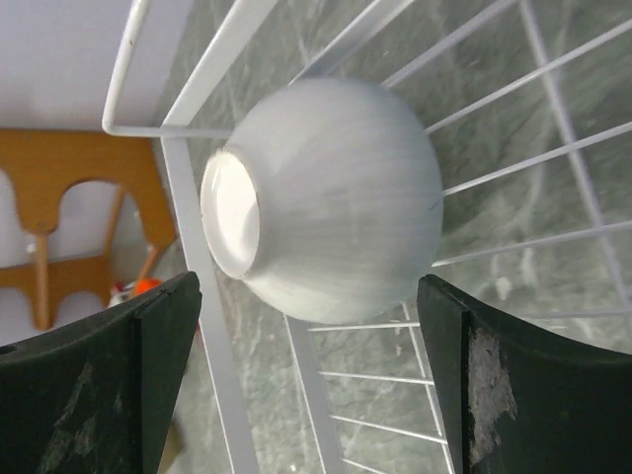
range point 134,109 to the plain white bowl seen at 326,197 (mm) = 504
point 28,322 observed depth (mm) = 823
